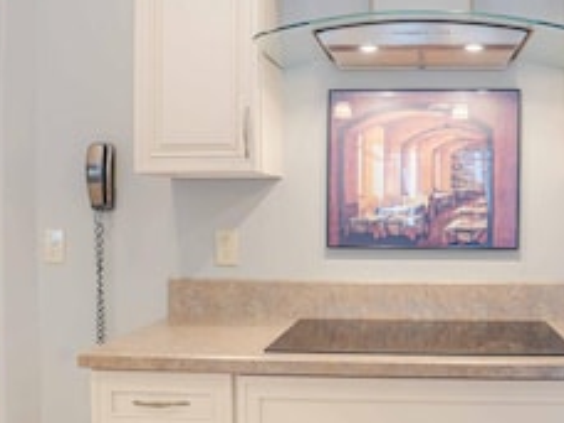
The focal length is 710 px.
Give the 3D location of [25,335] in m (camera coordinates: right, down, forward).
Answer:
(-0.90, 0.45, 2.70)

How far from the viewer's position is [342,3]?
97.0 inches

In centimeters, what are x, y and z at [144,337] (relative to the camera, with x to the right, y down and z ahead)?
(-40, 38, 220)

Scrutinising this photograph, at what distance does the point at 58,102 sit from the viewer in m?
2.70

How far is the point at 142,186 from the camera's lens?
8.66 ft

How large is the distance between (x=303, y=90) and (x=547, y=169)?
2.91 ft

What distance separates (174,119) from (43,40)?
2.51 ft

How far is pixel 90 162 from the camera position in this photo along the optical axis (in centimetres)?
256

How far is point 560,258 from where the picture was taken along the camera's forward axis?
2.32 metres

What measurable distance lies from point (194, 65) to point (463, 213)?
1005 millimetres

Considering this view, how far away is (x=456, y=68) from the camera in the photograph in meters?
2.36

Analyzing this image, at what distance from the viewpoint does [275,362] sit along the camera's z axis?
1.85 metres

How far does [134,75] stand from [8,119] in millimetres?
570

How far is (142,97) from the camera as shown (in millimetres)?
2289

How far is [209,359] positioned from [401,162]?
0.97 meters

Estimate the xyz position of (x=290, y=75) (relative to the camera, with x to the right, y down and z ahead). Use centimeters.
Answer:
(4, -47, 250)

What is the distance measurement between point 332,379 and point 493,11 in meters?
1.36

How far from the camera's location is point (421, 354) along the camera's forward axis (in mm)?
1832
